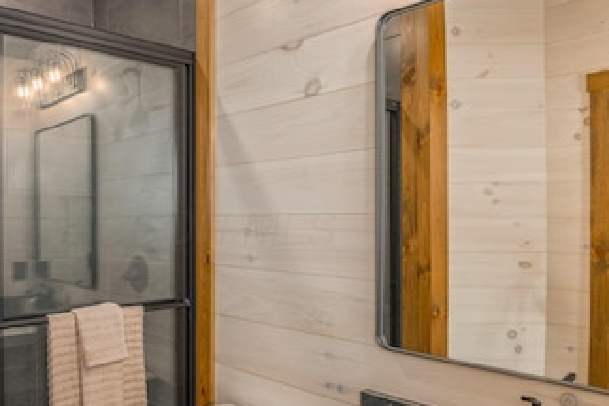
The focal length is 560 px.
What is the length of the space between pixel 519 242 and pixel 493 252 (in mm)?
63

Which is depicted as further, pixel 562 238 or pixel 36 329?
pixel 36 329

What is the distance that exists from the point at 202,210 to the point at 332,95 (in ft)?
2.15

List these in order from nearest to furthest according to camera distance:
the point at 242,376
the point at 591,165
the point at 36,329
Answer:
the point at 591,165 → the point at 36,329 → the point at 242,376

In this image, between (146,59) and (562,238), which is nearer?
(562,238)

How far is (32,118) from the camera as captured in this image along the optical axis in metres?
1.57

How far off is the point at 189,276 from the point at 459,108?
3.56 ft

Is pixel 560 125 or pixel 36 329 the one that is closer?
pixel 560 125

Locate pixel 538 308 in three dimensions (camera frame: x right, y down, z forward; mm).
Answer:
(486, 228, 1281)

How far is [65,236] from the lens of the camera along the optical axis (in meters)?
1.63

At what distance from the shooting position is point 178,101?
2.01 metres

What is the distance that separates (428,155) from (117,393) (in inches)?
46.1

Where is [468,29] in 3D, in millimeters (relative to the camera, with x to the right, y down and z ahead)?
(372, -404, 1417)

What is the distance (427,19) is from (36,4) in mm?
1905

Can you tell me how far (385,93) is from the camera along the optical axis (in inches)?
60.7

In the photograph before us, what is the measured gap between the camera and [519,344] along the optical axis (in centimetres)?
130

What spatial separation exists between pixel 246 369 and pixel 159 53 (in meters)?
1.13

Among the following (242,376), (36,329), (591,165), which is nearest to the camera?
(591,165)

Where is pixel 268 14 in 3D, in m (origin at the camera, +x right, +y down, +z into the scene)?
(-0.13, -0.61, 1.84)

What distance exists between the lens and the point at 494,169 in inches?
53.5

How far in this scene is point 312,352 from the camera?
66.3 inches

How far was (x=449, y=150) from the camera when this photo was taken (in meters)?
1.44

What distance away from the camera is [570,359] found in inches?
48.7
